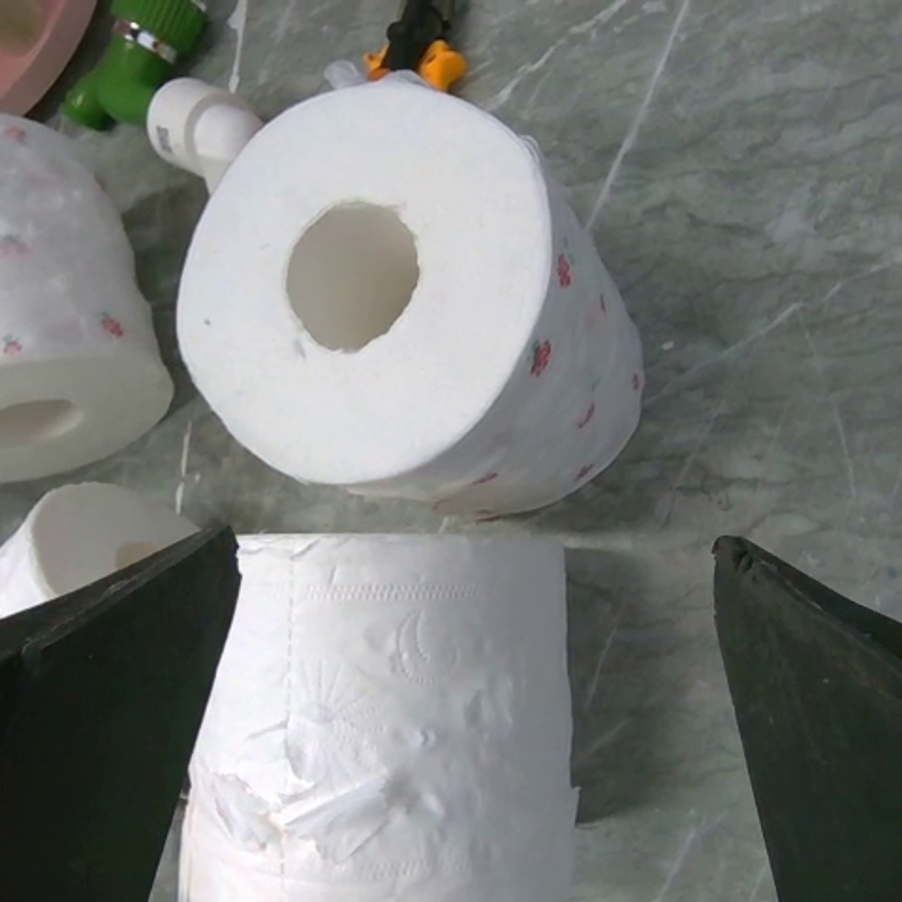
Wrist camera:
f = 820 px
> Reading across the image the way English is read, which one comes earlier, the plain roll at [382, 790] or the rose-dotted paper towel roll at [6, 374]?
the rose-dotted paper towel roll
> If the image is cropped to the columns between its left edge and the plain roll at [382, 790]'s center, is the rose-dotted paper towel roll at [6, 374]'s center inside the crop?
yes
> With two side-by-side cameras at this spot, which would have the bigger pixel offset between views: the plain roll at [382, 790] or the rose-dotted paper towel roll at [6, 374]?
the plain roll
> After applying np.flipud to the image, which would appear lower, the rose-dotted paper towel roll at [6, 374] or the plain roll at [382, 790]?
the rose-dotted paper towel roll
